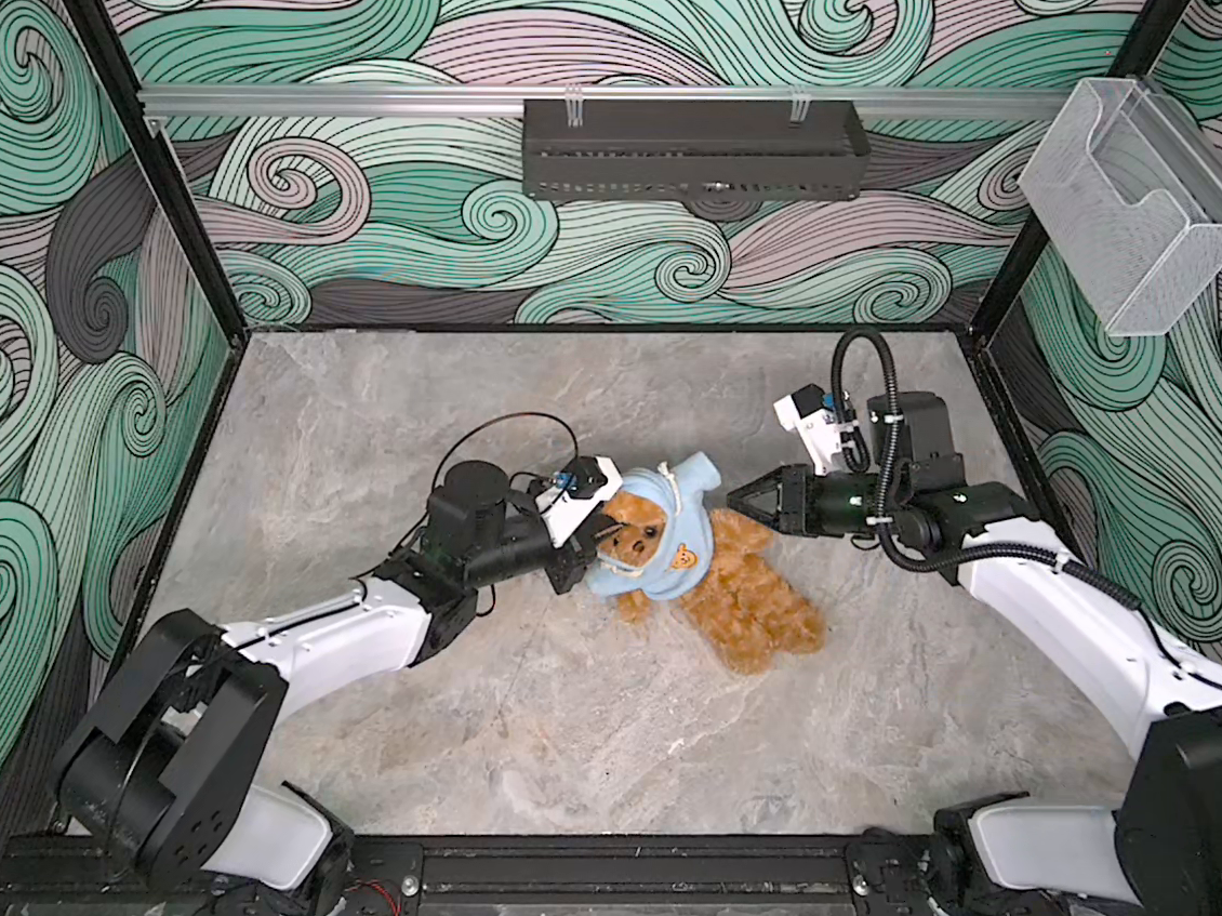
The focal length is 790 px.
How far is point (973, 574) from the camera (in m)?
0.583
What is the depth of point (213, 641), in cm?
48.4
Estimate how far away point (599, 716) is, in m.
0.859
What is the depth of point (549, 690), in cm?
87.7
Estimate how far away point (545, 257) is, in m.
1.183
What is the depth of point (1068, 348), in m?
1.074
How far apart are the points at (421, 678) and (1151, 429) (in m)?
0.898
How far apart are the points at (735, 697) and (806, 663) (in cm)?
9.2
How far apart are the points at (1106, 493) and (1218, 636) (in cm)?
21.3
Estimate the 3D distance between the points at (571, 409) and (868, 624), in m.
0.483
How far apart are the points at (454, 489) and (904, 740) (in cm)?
56.6
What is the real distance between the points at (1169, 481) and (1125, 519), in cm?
9.1
